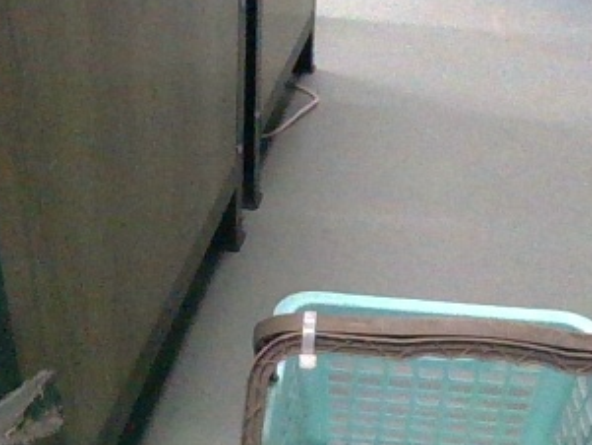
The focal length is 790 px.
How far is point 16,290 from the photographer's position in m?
0.42

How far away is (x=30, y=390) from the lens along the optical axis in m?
0.09

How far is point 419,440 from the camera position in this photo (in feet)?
2.45

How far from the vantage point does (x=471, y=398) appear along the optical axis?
2.343 ft

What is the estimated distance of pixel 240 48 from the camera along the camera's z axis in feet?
3.35

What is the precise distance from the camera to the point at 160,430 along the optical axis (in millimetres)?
816
